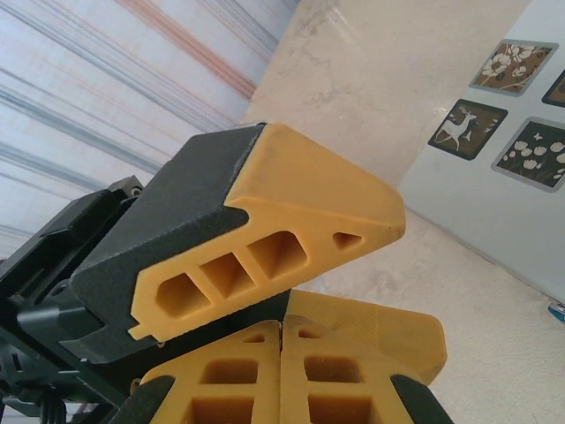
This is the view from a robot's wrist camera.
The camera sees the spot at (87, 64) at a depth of 536 millimetres.
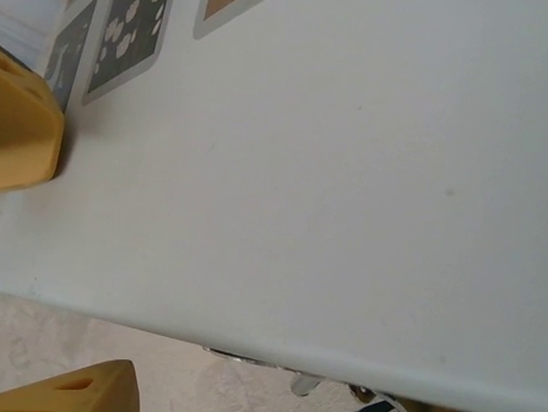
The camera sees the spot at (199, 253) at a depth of 62 millimetres.
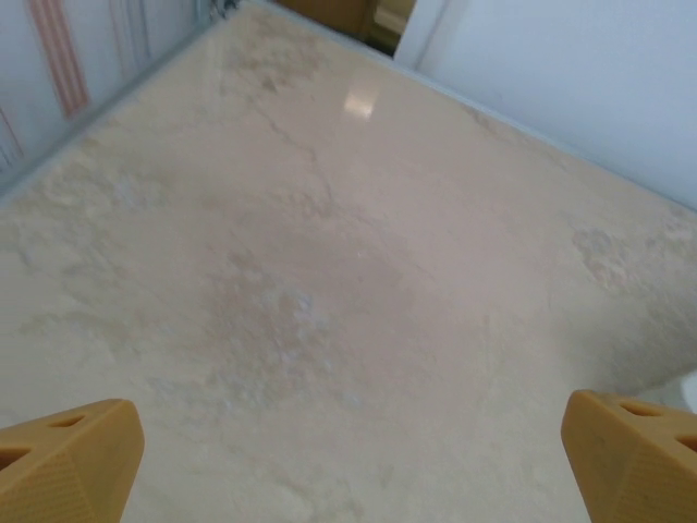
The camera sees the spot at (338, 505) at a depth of 253 millimetres.
